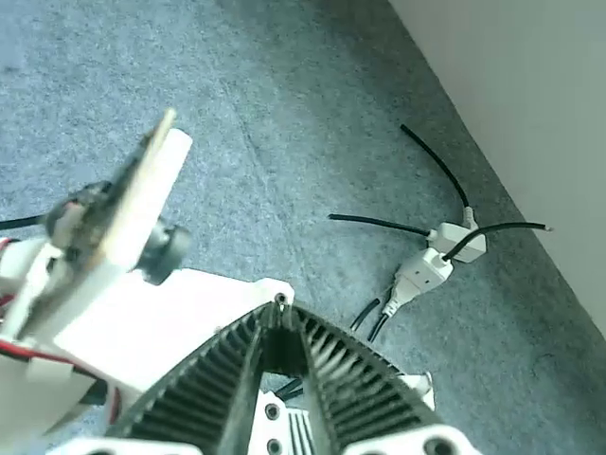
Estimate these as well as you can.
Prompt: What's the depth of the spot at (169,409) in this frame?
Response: 0.086 metres

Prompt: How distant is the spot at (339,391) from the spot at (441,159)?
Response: 0.466 metres

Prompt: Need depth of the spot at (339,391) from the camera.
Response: 0.089 metres

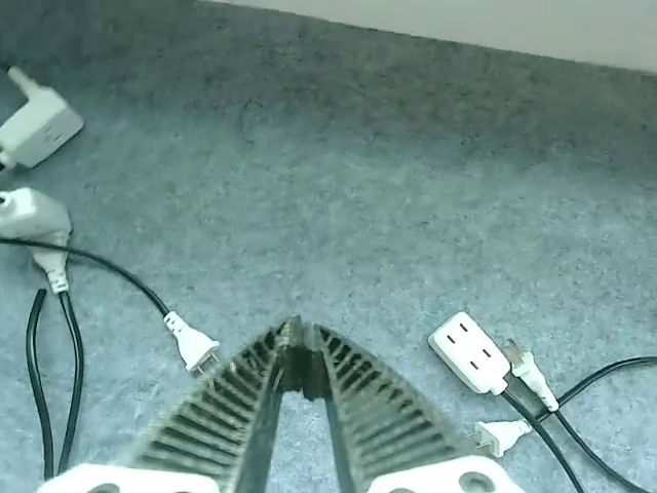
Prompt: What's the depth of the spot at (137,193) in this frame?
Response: 0.335 metres

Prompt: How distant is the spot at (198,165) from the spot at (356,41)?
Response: 0.163 metres

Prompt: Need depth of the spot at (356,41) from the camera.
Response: 0.377 metres

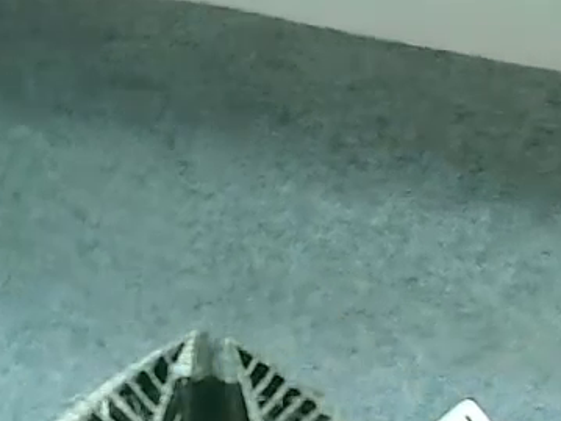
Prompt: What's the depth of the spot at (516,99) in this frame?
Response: 0.457 metres

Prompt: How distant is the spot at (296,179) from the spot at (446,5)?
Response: 0.139 metres

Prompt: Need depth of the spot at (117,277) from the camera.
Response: 0.383 metres

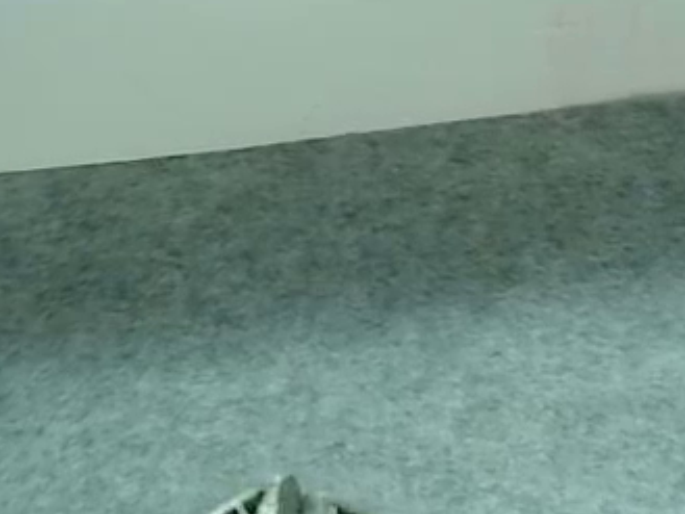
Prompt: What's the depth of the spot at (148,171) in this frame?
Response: 0.457 metres

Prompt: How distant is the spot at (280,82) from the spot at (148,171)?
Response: 0.077 metres

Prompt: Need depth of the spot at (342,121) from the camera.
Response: 0.462 metres

